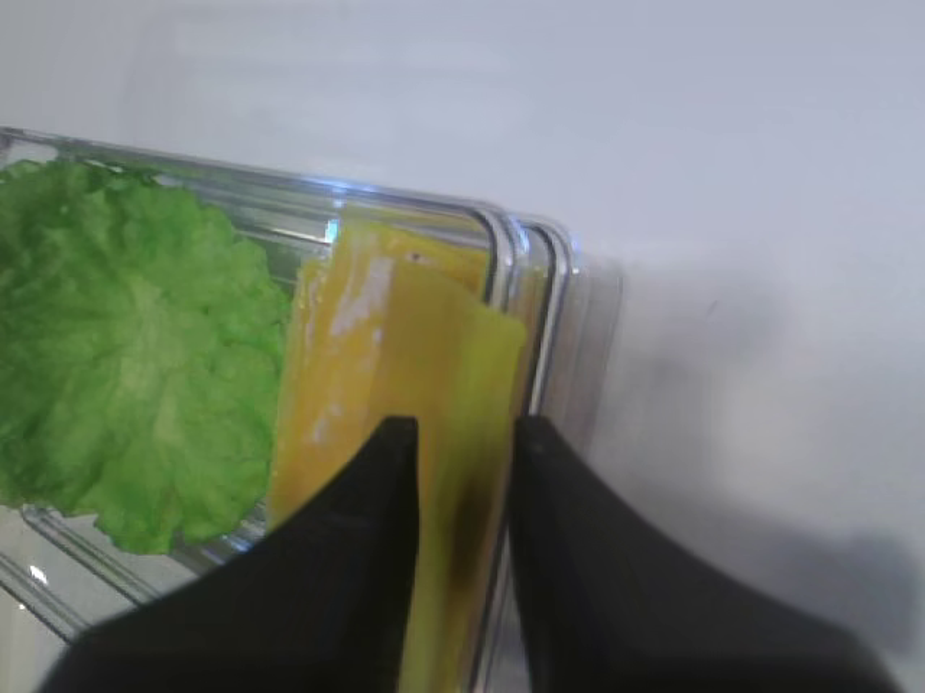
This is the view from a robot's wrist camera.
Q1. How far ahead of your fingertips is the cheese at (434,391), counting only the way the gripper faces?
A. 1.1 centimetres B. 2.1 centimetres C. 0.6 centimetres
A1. B. 2.1 centimetres

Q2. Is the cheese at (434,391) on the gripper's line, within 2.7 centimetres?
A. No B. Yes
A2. B. Yes

